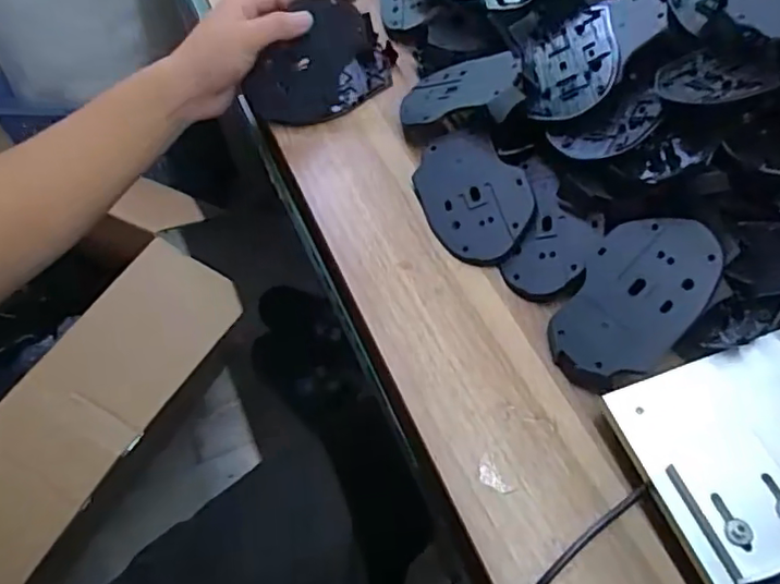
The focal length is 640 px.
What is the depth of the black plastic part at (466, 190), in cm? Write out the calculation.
Endpoints: (421, 154), (518, 239)
True span ≈ 9.4 cm
Span in the image = √((518 - 421)² + (239 - 154)²) = 129 px
Depth = focal length × true span / span in the image = 640 × 9.4 / 129 = 46.6 cm
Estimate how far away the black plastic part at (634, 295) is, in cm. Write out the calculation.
Endpoints: (692, 219), (582, 387)
True span ≈ 12.2 cm
Span in the image = √((692 - 582)² + (387 - 219)²) = 201 px
Depth = focal length × true span / span in the image = 640 × 12.2 / 201 = 38.8 cm
